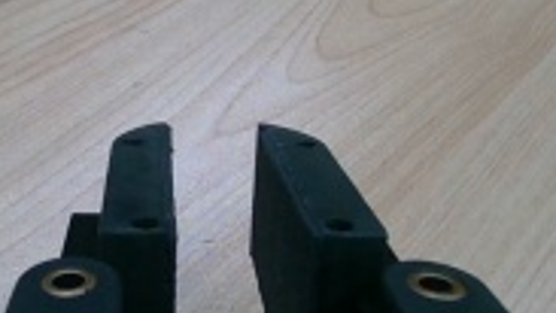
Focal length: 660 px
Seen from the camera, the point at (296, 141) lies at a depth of 101 millimetres.
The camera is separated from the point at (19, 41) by 182 millimetres.
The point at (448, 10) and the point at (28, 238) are 154 millimetres apart.
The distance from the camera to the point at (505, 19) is 230 millimetres.
